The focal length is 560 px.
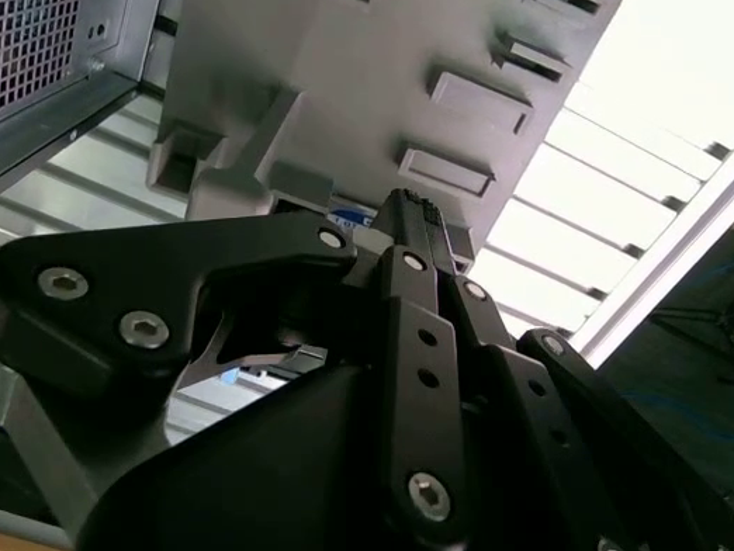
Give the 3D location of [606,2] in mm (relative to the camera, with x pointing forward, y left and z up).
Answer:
(283, -125, 142)

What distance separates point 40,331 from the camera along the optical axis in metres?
0.069

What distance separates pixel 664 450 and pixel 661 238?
1.018ft

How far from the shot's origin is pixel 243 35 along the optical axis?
0.302 meters

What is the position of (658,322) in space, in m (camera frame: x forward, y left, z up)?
(1.367, -0.719, -0.116)

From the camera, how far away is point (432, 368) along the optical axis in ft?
0.288

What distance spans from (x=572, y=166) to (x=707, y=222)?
0.336 ft

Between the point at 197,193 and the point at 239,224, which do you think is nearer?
the point at 239,224

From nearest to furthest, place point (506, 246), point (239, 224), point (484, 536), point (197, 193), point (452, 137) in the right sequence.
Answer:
point (484, 536), point (239, 224), point (197, 193), point (452, 137), point (506, 246)

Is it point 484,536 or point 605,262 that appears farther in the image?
point 605,262

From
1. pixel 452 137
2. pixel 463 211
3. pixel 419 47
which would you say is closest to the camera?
pixel 419 47

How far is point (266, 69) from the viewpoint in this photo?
12.26 inches

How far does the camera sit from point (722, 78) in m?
0.311

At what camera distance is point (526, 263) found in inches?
15.18

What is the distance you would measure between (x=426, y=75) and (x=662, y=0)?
13.1 cm

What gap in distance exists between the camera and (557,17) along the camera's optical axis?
290 millimetres

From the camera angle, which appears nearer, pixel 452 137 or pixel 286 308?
pixel 286 308

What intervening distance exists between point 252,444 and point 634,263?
371 millimetres

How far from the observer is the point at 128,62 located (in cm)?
30.6

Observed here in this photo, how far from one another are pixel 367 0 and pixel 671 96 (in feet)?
0.607

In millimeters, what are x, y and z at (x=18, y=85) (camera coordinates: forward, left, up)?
(219, 140, 77)

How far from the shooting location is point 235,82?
0.316 metres

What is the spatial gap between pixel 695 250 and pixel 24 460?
40.2 cm
